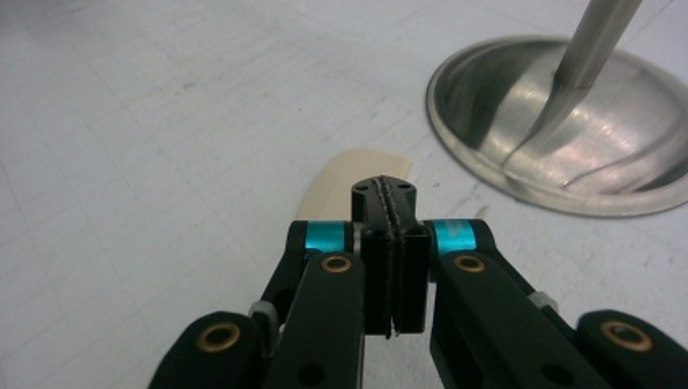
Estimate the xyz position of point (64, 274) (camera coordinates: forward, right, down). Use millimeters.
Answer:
(156, -124, 36)

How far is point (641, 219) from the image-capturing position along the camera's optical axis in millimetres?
151

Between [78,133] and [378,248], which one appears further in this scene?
[78,133]

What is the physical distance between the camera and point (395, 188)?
0.305ft

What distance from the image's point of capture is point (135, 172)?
0.627 ft

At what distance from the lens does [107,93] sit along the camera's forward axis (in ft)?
0.776

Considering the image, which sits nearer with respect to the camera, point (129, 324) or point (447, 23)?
point (129, 324)

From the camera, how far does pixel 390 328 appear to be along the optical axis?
3.11 inches

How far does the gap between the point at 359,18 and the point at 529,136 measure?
166 mm

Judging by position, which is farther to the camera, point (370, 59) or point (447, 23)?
point (447, 23)

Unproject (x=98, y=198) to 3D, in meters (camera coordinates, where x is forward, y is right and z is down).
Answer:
(0.182, -0.127, 0.002)

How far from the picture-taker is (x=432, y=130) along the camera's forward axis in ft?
0.638

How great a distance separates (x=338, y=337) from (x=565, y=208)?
5.68 inches

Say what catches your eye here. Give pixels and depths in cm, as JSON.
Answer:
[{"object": "blade", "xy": [338, 185], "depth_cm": 17.6}]

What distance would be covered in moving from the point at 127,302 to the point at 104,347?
0.018 meters

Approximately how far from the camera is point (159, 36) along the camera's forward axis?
276 millimetres

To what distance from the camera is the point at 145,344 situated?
13.5 centimetres

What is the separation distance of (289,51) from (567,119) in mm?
179
